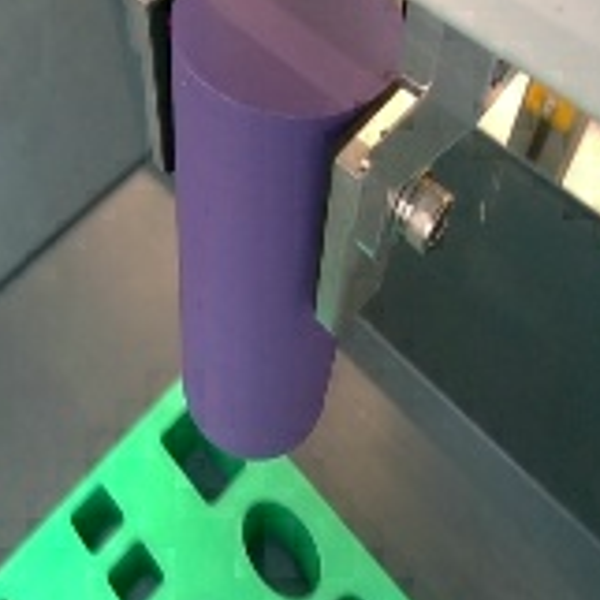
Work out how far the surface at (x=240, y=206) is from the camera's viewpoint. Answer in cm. 12.4 cm
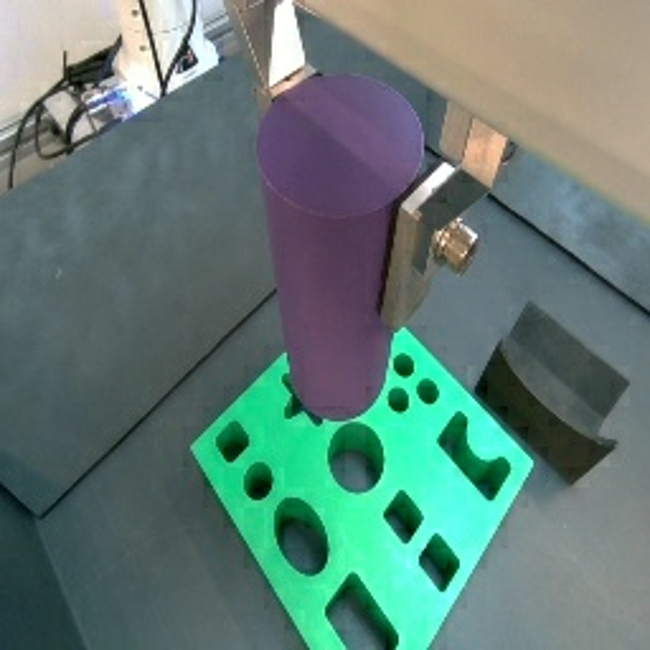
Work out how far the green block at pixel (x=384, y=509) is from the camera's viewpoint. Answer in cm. 34.8 cm
